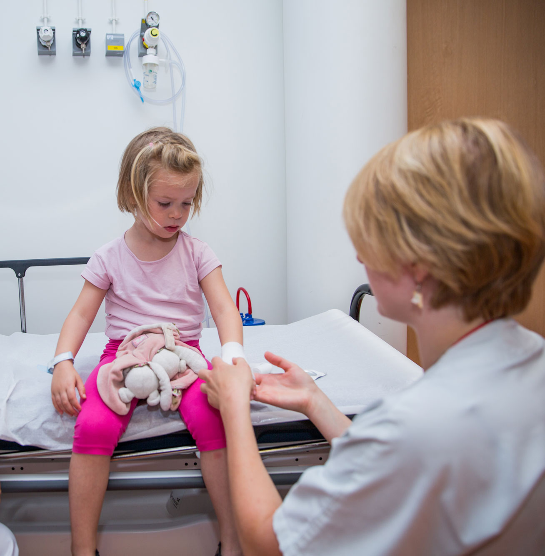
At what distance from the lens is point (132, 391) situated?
1.16 metres

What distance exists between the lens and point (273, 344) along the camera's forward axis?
5.88 feet

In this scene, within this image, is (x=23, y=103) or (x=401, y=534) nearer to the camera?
(x=401, y=534)

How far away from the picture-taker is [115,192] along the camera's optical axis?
7.80 ft

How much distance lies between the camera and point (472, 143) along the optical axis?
59 centimetres

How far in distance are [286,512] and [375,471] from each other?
0.16 metres

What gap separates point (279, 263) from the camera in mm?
2688

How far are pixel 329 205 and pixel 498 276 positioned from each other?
5.53ft

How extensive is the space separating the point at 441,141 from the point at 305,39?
1.92 meters

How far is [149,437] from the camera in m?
1.17

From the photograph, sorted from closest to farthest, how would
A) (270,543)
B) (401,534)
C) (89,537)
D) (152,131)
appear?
(401,534) → (270,543) → (89,537) → (152,131)

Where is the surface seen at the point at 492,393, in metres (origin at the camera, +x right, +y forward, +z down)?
(0.25, 0.55, 0.13)

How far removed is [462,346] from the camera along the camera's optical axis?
2.00 ft

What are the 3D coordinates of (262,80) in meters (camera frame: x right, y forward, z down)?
(-0.05, 2.52, -1.03)

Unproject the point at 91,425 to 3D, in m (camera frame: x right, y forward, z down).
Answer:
(-0.42, 1.11, 0.34)

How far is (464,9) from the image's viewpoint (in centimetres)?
249

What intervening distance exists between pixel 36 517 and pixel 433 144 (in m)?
1.48

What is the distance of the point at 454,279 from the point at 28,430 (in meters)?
1.04

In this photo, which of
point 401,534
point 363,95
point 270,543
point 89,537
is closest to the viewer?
point 401,534

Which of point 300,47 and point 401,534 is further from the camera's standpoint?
point 300,47

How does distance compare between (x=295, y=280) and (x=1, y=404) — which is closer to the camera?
(x=1, y=404)

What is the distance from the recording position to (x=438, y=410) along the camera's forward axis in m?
0.54

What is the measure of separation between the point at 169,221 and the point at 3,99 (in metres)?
1.45
